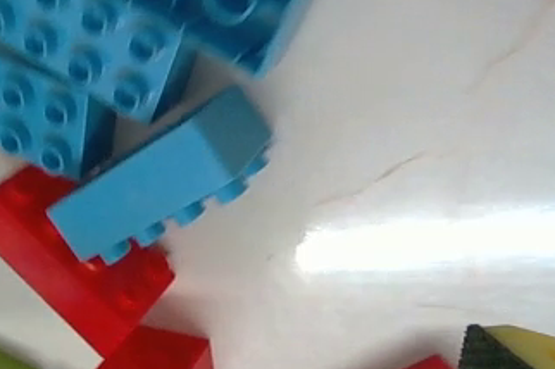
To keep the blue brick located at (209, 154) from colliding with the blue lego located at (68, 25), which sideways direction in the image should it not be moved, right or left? Left
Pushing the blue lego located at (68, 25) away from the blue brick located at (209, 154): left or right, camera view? Left
